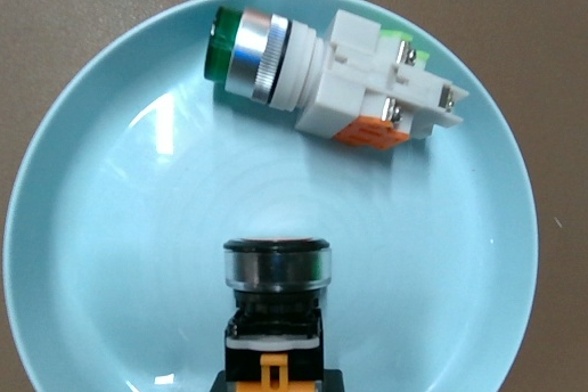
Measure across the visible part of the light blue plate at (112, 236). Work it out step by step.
Actual size ~ 18.2 cm
Edges: (7, 219), (535, 210)
Size in pixels = sqrt((535 - 7)**2 + (219 - 210)**2) = 528 px
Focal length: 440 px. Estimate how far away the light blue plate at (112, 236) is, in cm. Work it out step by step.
Depth = focal length * actual size / size in pixels = 440 * 18.2 / 528 = 15.2 cm
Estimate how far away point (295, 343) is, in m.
0.134
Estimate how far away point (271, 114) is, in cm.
16.1
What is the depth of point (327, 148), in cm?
16.6
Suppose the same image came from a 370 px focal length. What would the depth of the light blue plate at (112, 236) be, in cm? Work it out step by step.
Depth = focal length * actual size / size in pixels = 370 * 18.2 / 528 = 12.8 cm
